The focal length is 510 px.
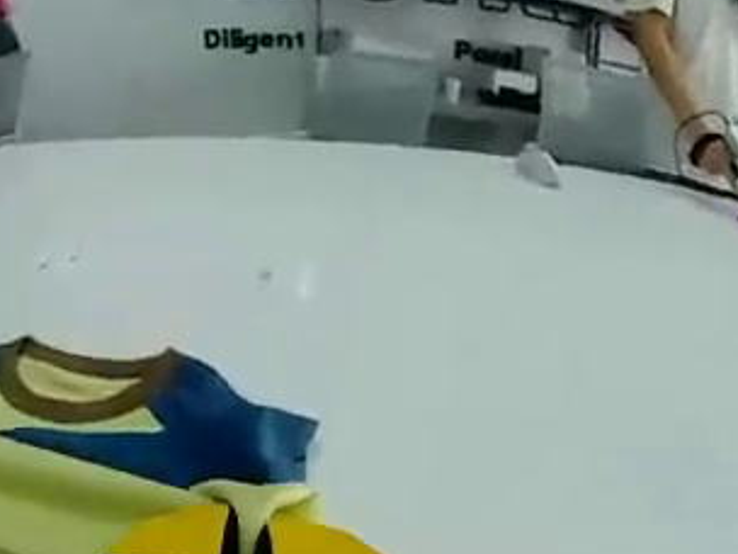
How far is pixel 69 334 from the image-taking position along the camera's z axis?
34.9 centimetres

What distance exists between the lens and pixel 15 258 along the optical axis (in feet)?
1.469

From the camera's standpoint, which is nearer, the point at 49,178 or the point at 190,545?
the point at 190,545

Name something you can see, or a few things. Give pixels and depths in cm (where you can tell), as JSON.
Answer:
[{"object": "brown collar", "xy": [83, 375], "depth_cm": 30.5}, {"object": "person", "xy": [695, 10]}]

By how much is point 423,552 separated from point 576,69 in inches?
86.49

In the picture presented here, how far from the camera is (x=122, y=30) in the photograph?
222.2 cm

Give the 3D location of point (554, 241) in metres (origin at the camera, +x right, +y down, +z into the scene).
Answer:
(0.239, -0.043, 0.625)

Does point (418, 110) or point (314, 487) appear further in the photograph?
point (418, 110)

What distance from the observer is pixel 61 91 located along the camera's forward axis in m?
2.285

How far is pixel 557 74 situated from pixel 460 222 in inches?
66.22

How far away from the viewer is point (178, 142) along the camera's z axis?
0.948 metres

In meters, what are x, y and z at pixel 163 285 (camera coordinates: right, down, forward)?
(-0.182, 0.008, 0.433)

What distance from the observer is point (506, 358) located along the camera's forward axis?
15.42 inches

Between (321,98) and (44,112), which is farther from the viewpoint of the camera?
(44,112)

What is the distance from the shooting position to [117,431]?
0.880ft

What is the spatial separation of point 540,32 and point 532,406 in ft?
8.781

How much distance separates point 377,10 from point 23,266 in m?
2.382

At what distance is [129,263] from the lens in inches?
18.22
